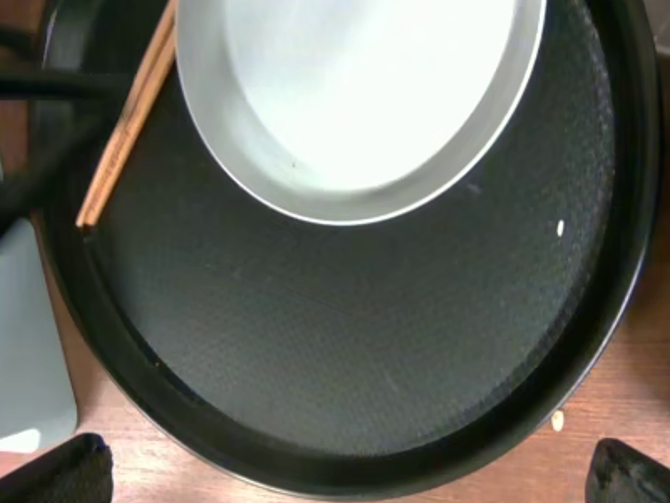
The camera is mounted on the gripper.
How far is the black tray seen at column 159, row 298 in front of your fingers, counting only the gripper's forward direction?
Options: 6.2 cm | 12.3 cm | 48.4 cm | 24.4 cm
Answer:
24.4 cm
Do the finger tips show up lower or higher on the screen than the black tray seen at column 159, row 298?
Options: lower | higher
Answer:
lower
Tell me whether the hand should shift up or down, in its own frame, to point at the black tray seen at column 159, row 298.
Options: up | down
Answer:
down
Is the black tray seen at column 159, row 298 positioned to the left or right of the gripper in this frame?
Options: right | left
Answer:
left
